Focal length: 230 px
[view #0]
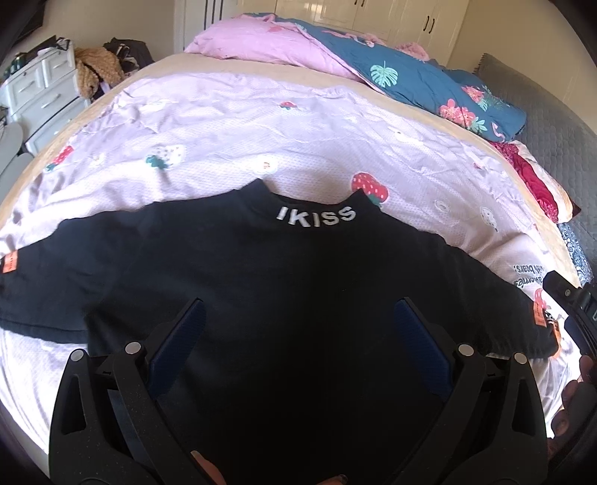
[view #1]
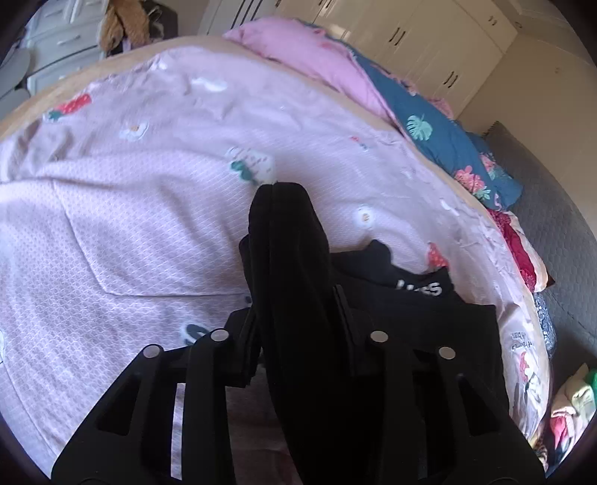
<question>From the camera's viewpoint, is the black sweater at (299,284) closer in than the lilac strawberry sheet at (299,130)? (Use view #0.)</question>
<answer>yes</answer>
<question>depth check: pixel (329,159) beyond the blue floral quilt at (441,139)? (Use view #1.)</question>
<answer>no</answer>
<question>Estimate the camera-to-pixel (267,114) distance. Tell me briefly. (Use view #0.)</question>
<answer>About 39.1cm from the camera.</answer>
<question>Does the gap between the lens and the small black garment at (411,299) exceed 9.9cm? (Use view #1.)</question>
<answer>yes</answer>
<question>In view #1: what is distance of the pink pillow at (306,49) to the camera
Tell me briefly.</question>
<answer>71.4cm or so.</answer>
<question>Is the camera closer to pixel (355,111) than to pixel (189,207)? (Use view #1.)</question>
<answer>no</answer>
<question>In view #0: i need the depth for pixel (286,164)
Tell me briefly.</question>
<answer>31.6cm from the camera.</answer>
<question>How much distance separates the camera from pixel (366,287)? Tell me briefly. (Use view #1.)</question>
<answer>19.1cm or so.</answer>
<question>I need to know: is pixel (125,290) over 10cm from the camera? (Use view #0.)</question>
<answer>yes</answer>
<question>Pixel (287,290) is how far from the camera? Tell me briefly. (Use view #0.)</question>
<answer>Maybe 20.3cm.</answer>
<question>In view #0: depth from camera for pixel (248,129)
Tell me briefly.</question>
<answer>Its depth is about 35.5cm.</answer>
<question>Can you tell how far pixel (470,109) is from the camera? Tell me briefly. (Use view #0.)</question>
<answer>Roughly 67.6cm from the viewpoint.</answer>
